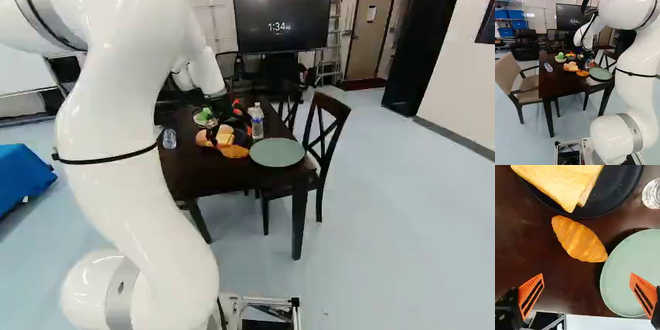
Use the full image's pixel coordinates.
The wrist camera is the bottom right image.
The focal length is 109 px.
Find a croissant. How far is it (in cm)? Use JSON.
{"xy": [579, 239], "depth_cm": 20.4}
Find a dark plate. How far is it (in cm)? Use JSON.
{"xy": [621, 184], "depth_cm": 22.9}
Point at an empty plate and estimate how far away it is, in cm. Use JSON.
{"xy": [646, 256], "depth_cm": 29.2}
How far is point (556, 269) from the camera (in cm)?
25.3
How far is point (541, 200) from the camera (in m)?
0.195
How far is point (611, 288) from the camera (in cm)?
29.1
